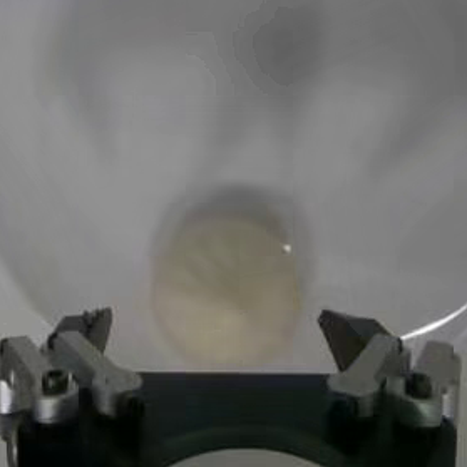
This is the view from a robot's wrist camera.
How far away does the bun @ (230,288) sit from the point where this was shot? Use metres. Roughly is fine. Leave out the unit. 0.31
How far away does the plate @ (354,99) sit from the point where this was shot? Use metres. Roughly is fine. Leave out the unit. 0.30
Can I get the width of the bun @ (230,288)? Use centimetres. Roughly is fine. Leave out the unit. 8
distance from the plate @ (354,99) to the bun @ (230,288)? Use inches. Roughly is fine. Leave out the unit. 5
